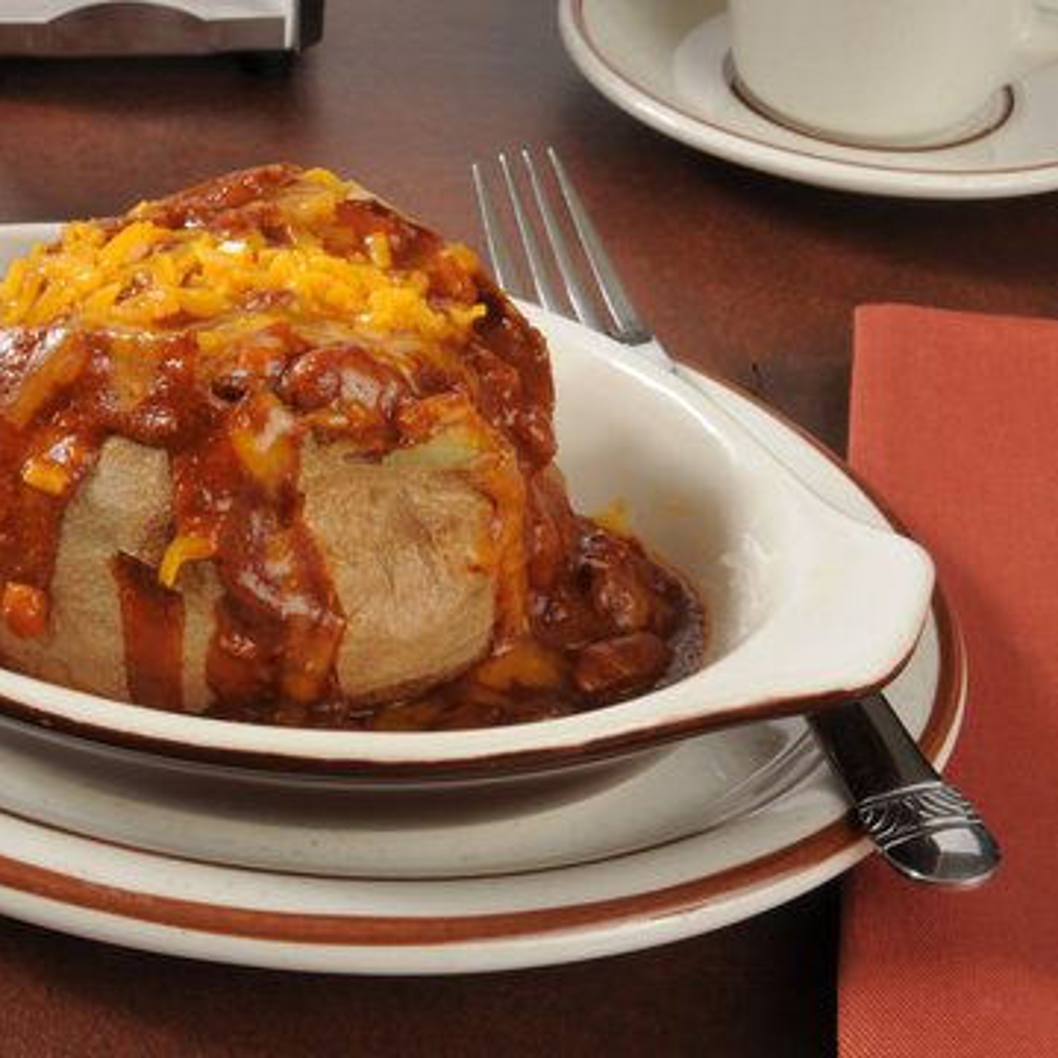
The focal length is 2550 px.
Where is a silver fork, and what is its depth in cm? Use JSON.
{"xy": [841, 730], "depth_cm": 46.5}
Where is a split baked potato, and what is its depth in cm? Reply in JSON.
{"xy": [257, 471], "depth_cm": 46.6}
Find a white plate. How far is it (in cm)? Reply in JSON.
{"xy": [183, 844], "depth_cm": 44.8}
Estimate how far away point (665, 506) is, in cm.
54.1
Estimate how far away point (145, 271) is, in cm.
49.3
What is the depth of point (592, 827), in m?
0.463
